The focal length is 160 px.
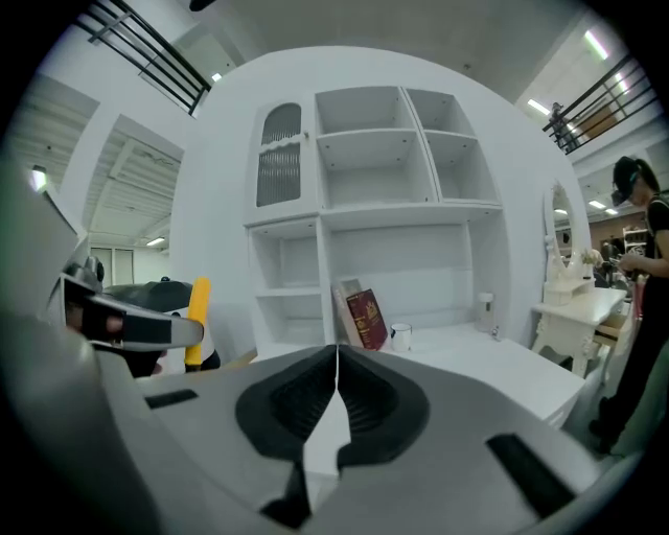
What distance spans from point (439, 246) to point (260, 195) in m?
0.845

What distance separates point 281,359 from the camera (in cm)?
7.9

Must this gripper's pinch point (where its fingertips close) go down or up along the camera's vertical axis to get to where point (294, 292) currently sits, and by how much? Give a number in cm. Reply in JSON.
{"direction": "down", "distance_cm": 3.9}

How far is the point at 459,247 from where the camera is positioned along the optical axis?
2.283 ft

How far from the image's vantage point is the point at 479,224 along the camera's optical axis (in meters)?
0.589

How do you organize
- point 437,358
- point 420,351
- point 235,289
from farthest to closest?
point 235,289 > point 420,351 > point 437,358

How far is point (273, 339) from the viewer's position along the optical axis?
646mm

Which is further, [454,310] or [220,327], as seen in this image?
[220,327]

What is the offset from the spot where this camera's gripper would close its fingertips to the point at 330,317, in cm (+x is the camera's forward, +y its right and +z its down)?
(45.1, -1.9, 13.2)

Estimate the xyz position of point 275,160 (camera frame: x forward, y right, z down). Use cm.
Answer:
(53.9, -25.1, -42.6)

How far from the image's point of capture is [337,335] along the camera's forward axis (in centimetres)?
63.8

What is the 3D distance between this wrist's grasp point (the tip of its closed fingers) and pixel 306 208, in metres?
0.492

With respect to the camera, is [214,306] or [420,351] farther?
[214,306]

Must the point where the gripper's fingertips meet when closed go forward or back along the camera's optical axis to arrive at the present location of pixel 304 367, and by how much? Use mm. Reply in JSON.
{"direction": "back", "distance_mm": 32}

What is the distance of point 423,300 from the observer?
0.720 m

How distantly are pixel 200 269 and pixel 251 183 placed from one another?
82.6 centimetres

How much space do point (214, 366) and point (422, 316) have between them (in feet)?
3.867

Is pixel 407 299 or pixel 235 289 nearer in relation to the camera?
pixel 407 299

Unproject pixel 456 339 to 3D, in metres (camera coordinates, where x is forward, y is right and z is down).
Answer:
(0.541, 0.500, 0.309)

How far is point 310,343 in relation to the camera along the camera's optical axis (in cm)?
66.0

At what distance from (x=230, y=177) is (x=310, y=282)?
929 millimetres

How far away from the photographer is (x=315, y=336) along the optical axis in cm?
71.7

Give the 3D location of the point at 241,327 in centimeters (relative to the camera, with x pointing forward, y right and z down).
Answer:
(87.1, -60.7, 38.8)

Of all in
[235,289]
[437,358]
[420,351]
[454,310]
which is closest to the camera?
[437,358]

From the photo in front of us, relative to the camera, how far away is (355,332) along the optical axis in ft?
1.894

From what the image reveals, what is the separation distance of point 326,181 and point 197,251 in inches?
41.53

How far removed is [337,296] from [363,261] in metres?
0.249
